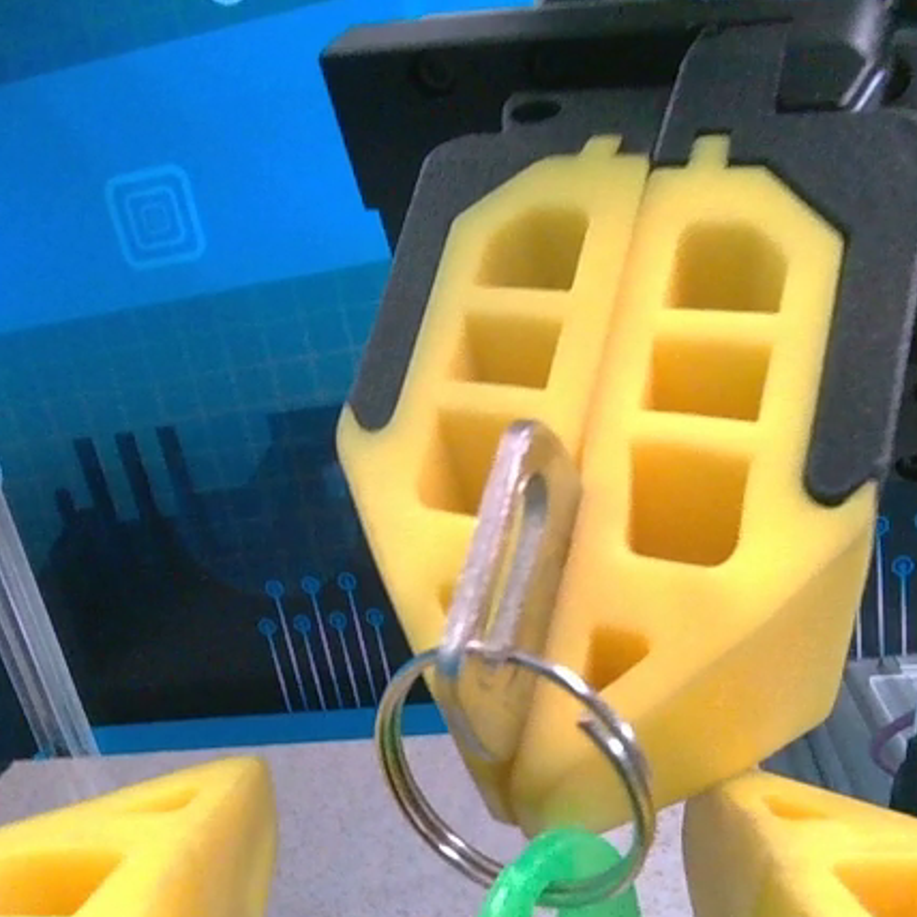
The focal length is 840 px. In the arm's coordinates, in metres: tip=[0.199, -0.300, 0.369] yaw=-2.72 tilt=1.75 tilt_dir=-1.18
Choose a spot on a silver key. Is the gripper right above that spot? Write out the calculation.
Silver key: at (508, 551)
Spot straight below the gripper: (476, 808)
Error right in the picture ≈ 0.010 m
Error up in the picture ≈ -0.020 m, after correcting for the viewing angle (in raw pixels, the point is above the landing spot)
Picture right, in the arm's axes = (cos(yaw), sin(yaw)) = (cos(-2.72), sin(-2.72)) = (-0.912, -0.409)
Picture up, in the arm's axes = (-sin(yaw), cos(yaw)) = (0.409, -0.912)
Move = error right × picture right + error up × picture up = 0.010 × (-0.912, -0.409) + (-0.020) × (0.409, -0.912) = (-0.017, 0.014) m
New position = tip + move = (0.199, -0.300) + (-0.017, 0.014) = (0.182, -0.286) m
Length of the move = √((-0.017)² + 0.014²) = 0.022 m
Lined up (within 0.02 m)? 0.022 ≥ 0.02, so no
